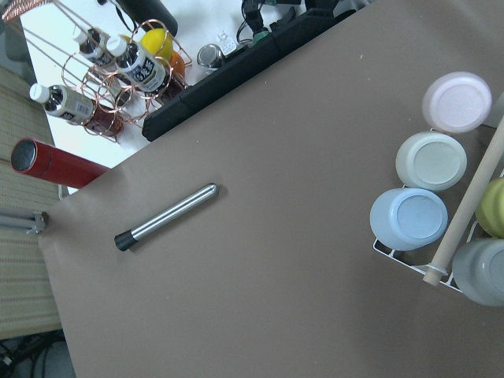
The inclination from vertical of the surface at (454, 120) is 67 degrees.
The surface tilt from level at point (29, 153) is 1 degree.
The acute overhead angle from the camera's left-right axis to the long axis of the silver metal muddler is 27 degrees.
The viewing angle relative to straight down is 22 degrees.
